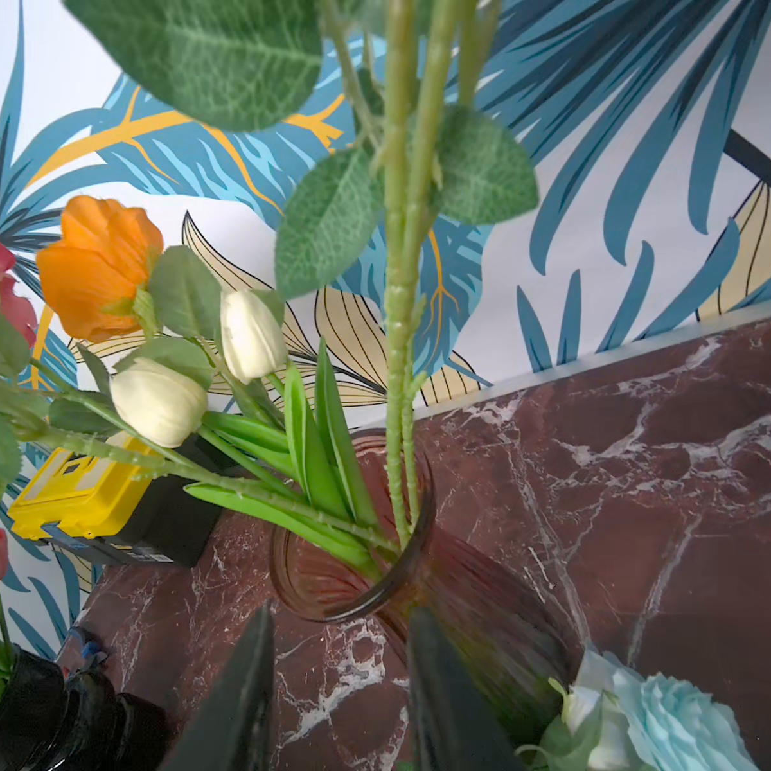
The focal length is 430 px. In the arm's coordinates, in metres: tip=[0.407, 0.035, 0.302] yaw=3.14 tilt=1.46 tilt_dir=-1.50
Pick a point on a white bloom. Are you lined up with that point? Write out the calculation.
White bloom: at (161, 399)
Going straight down, the gripper lands: below the picture
Error right in the picture ≈ -0.089 m
Error up in the picture ≈ 0.119 m
Picture right, in the arm's axes = (cos(yaw), sin(yaw)) = (cos(3.14), sin(3.14)) = (-1.000, 0.002)
Picture up, in the arm's axes = (-sin(yaw), cos(yaw)) = (-0.002, -1.000)
Move = error right × picture right + error up × picture up = -0.089 × (-1.000, 0.002) + 0.119 × (-0.002, -1.000) = (0.089, -0.119) m
New position = tip + move = (0.407, 0.035) + (0.089, -0.119) = (0.496, -0.084) m
Distance to move = √(0.089² + (-0.119)²) = 0.149 m
Lined up (within 0.02 m)? 0.149 ≥ 0.02, so no
